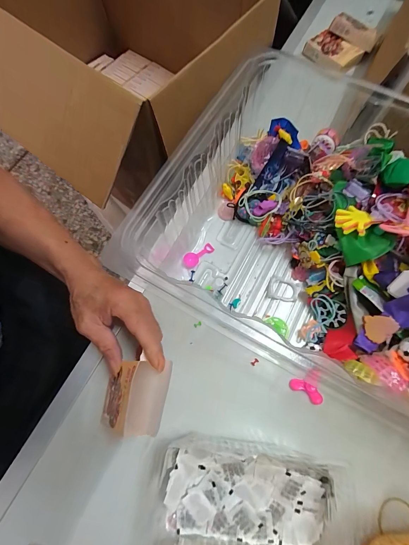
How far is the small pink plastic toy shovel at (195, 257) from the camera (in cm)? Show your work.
Edge pixels: (183, 266), (210, 243)
Real size: about 5.1 cm
Apparent size = sqrt((210 - 183)^2 + (266 - 243)^2) = 35 px
Focal length: about 270 px
Distance from the camera = focal length * real size / apparent size = 270 * 5.1 / 35 = 39.3 cm
